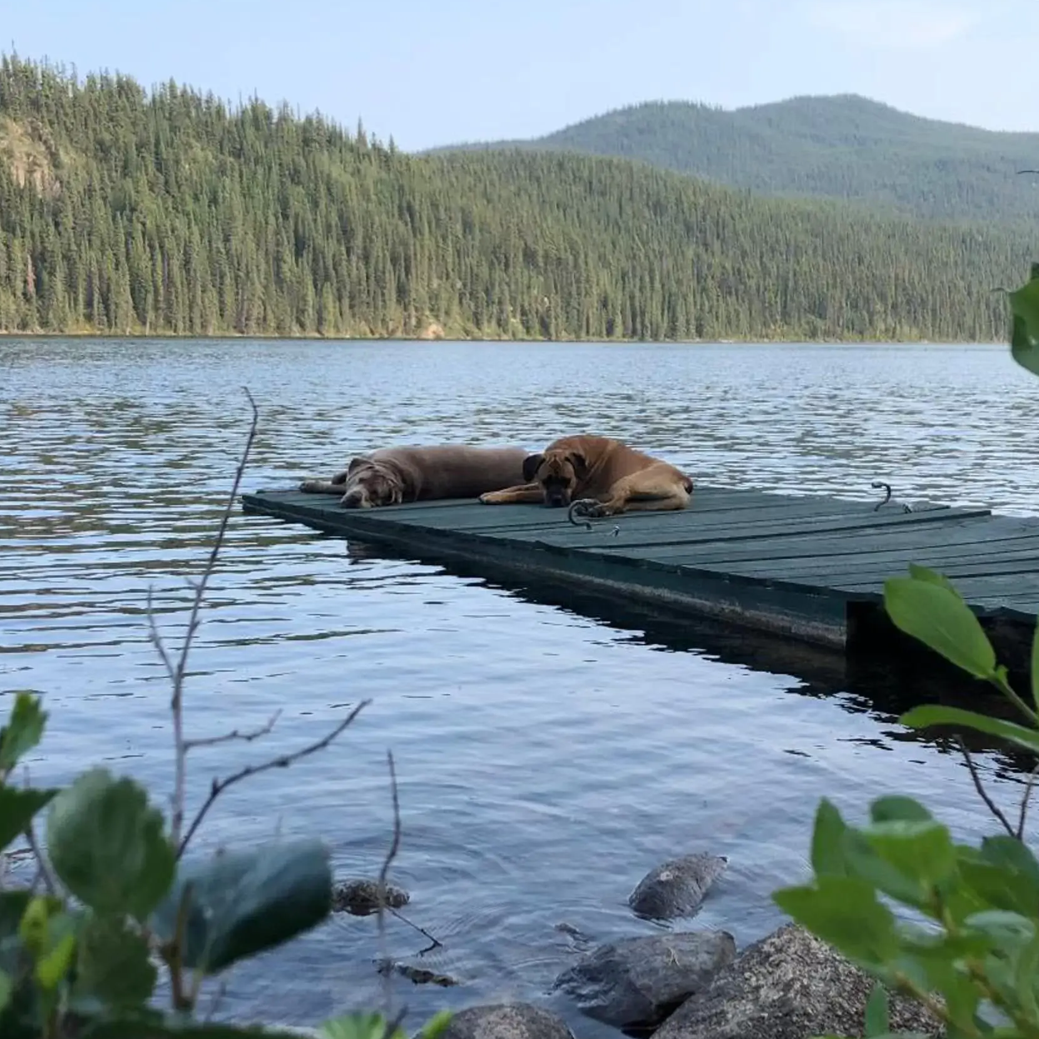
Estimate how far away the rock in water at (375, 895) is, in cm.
566.8
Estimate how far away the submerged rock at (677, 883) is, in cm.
589.5
